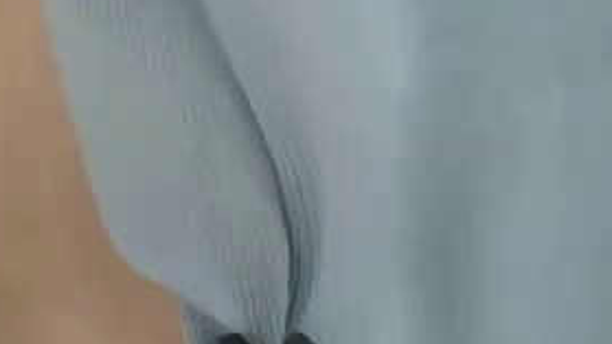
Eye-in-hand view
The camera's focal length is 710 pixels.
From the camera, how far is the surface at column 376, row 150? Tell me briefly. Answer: Its depth is about 15.4 centimeters.
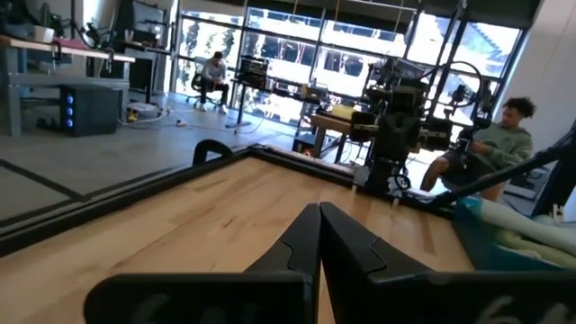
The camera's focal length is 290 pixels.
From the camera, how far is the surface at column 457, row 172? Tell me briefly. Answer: Its depth is about 283.4 centimeters.
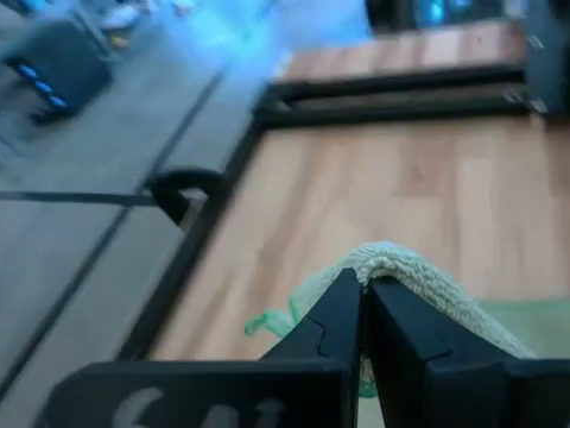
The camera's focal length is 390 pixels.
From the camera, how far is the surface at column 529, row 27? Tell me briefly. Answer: Its depth is about 40.0 centimeters.
